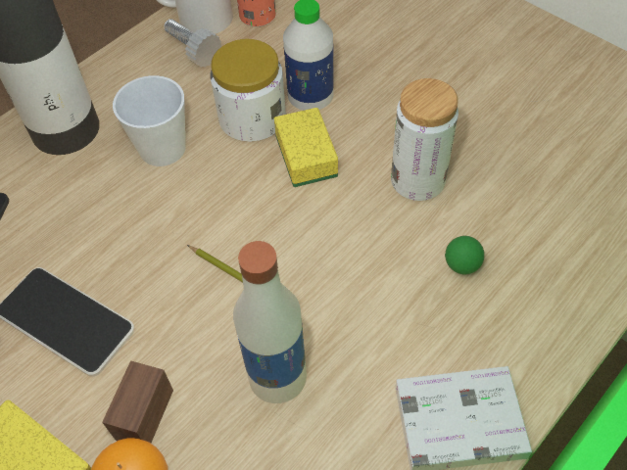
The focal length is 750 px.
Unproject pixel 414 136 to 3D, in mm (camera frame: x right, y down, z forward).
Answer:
(108, -105, 804)

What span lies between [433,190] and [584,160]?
0.202 metres

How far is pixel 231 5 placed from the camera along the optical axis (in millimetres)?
1079

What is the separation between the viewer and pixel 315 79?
94.1 centimetres

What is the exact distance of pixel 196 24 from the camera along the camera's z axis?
1058mm

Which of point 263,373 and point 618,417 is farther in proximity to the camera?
point 263,373

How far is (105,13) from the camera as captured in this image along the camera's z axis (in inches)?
80.10

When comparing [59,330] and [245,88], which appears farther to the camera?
[245,88]

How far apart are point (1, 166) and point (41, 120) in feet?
0.312

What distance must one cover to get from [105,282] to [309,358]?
0.817 ft

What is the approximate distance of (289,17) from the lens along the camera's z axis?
1089mm

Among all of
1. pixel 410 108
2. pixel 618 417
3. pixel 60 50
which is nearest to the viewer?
pixel 618 417

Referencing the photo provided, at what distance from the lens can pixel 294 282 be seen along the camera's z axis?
84.2cm

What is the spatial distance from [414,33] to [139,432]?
2.175 feet

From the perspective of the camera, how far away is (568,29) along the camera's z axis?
1.058 metres

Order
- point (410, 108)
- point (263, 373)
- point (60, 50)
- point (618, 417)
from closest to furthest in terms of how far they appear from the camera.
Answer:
point (618, 417), point (263, 373), point (410, 108), point (60, 50)

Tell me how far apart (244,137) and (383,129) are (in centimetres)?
17.7

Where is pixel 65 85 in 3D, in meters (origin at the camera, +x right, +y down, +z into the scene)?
(-0.290, -0.174, 0.880)

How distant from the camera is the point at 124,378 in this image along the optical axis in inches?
28.66

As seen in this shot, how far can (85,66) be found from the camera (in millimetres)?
1045

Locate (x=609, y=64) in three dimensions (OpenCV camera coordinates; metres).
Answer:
(0.400, -0.231, 1.018)

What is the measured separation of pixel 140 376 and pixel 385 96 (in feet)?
1.616

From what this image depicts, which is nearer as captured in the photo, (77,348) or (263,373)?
(263,373)
